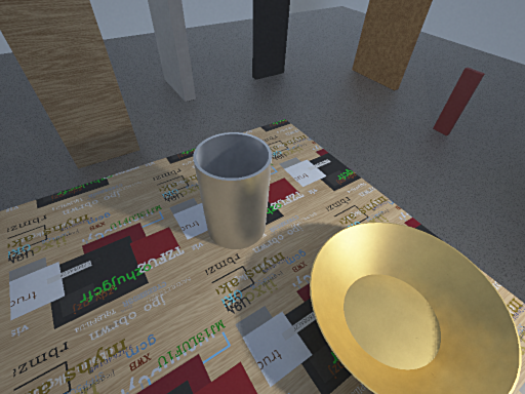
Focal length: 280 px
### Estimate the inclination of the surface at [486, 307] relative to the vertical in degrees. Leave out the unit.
43

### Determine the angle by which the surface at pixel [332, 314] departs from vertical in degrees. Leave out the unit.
43

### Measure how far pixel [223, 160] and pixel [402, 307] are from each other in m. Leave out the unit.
0.362

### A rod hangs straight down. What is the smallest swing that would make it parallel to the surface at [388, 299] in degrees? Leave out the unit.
90

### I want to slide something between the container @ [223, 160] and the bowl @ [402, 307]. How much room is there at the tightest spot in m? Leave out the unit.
0.106

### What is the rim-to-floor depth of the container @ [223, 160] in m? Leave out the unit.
0.160

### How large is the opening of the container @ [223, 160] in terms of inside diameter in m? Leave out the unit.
0.104

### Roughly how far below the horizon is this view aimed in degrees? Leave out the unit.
46

